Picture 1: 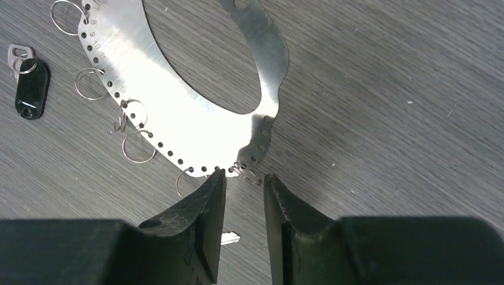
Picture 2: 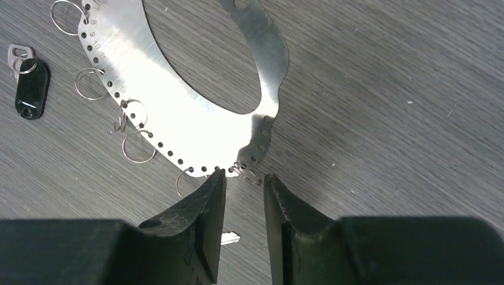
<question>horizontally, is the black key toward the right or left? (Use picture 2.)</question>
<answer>Left</answer>
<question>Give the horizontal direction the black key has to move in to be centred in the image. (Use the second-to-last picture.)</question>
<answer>Right</answer>
